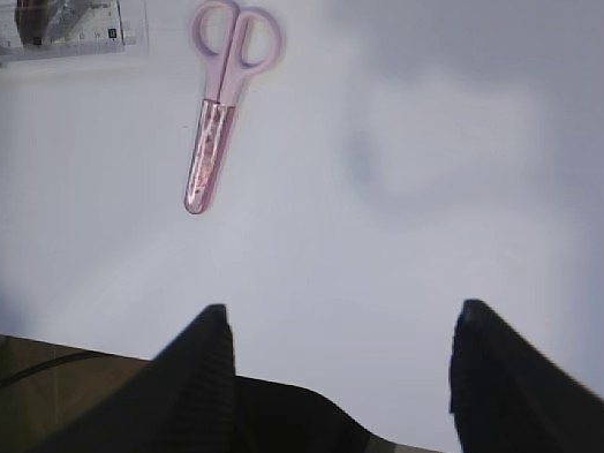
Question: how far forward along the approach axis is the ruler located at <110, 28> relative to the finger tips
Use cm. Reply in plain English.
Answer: Measured along the approach axis, the fingertips are short of the ruler located at <110, 28> by 23.4 centimeters.

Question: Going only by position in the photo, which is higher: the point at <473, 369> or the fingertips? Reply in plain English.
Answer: In the photo, the fingertips appear higher than the point at <473, 369>.

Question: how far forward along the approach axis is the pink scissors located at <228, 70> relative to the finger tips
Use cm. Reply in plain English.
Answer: Measured along the approach axis, the fingertips are short of the pink scissors located at <228, 70> by 21.9 centimeters.

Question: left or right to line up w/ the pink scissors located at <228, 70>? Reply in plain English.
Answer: Measured against the claw, the pink scissors located at <228, 70> lies left.

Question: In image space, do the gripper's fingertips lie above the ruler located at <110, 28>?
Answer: No.

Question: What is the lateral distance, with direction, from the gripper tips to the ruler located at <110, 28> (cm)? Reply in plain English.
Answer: Measured left/right from the fingertips, the ruler located at <110, 28> sits 12.4 centimeters left.

